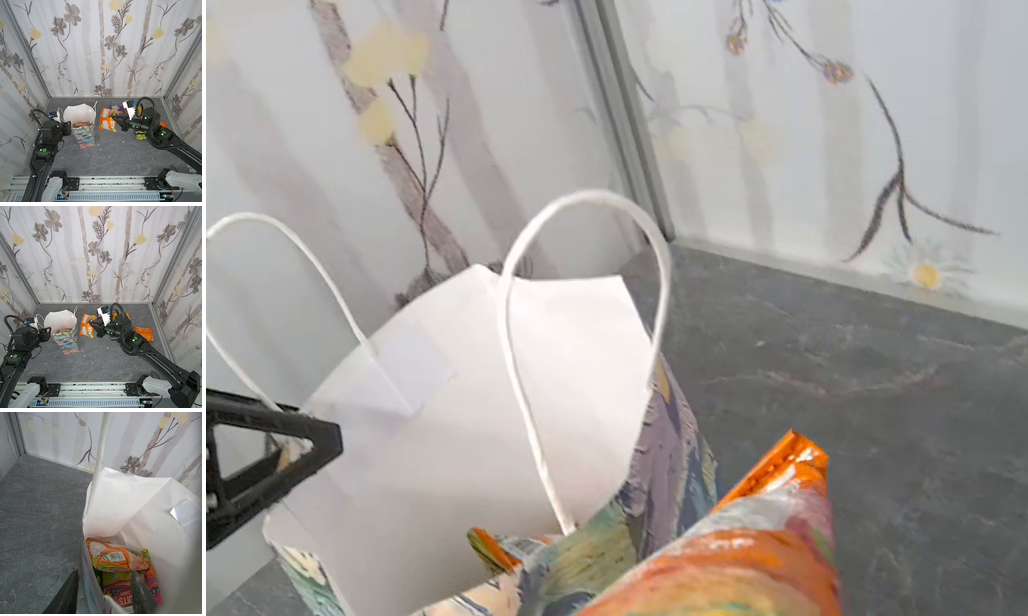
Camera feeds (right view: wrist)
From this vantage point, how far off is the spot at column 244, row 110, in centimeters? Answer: Close to 59.9 cm.
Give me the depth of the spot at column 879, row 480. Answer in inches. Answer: I'd say 21.7 in.
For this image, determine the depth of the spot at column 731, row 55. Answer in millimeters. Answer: Estimated at 745 mm.
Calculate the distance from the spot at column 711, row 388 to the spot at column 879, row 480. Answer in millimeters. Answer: That's roughly 164 mm.
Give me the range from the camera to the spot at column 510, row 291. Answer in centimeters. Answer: Roughly 37.9 cm.
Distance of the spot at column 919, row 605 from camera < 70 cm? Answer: Yes
